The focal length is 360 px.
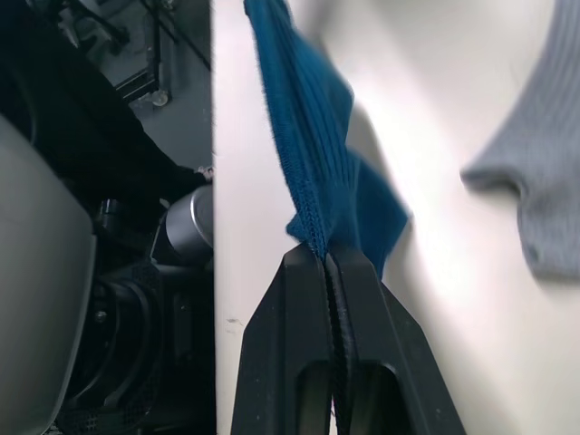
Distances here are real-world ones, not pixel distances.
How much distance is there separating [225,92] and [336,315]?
222 mm

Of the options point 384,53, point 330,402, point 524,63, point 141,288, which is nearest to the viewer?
point 330,402

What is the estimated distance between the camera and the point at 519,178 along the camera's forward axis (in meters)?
0.130

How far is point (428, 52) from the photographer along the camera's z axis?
7.48 inches

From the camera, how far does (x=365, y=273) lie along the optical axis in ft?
0.239

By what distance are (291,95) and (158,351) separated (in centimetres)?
22.3

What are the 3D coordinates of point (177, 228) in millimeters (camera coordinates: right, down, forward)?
(-113, 13, 355)

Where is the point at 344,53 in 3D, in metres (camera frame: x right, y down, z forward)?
(0.034, -0.100, 0.216)

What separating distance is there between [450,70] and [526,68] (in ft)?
0.108

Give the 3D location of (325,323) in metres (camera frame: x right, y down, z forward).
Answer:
(0.006, 0.019, 0.062)

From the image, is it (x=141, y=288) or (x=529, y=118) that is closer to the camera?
(x=529, y=118)

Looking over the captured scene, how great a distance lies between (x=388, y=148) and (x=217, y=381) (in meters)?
0.143

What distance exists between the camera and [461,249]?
140 mm

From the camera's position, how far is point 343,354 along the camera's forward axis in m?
0.061

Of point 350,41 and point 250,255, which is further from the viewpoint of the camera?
point 350,41

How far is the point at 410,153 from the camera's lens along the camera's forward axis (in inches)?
6.62

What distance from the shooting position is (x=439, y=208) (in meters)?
0.150

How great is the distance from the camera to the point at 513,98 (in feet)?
0.515

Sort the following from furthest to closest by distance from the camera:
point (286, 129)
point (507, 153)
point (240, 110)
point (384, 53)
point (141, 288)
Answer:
point (141, 288)
point (240, 110)
point (384, 53)
point (507, 153)
point (286, 129)

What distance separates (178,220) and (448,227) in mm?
276

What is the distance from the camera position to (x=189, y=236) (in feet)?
1.143

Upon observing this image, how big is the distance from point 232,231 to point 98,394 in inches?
5.70

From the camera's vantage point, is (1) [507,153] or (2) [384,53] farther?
(2) [384,53]
